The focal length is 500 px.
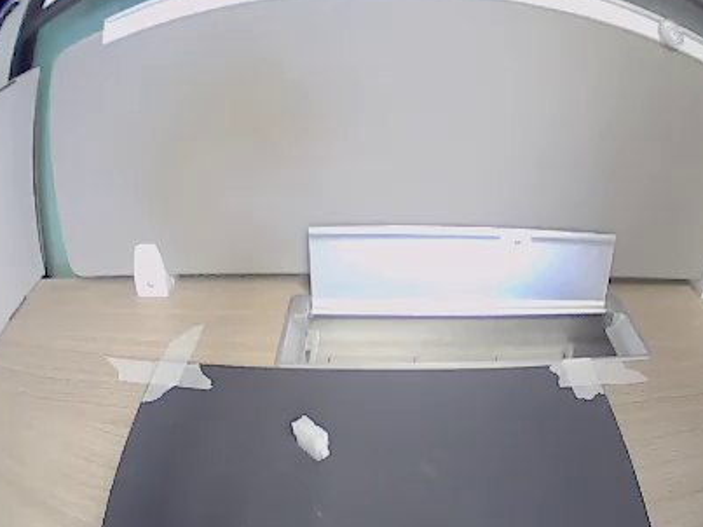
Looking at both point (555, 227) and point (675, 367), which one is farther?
point (555, 227)

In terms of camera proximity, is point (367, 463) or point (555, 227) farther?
point (555, 227)

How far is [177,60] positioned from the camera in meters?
0.398

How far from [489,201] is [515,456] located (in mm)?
242

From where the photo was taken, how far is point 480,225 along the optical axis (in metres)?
0.466

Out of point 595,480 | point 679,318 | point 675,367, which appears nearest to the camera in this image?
point 595,480

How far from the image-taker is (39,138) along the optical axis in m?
0.491

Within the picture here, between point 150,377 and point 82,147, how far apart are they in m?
0.275

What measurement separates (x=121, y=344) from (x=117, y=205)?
0.506 feet

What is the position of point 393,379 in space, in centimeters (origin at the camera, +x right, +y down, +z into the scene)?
(3.3, 9.2, 38.9)

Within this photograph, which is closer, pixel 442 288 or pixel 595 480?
pixel 595 480

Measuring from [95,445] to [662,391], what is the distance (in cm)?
49.7

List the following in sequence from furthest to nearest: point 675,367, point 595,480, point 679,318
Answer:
point 679,318
point 675,367
point 595,480

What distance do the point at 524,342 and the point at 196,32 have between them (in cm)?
45.1

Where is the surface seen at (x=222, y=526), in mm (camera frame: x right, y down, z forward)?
(-90, 168, 266)

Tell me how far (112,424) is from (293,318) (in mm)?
216

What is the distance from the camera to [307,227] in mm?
479

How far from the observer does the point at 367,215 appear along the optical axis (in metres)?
0.470

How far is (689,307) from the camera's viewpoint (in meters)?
0.454

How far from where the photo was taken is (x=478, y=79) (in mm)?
398

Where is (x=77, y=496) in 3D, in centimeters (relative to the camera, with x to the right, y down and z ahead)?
(-22.8, 17.5, 26.6)

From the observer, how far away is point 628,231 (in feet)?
1.496

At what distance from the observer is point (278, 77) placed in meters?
0.408
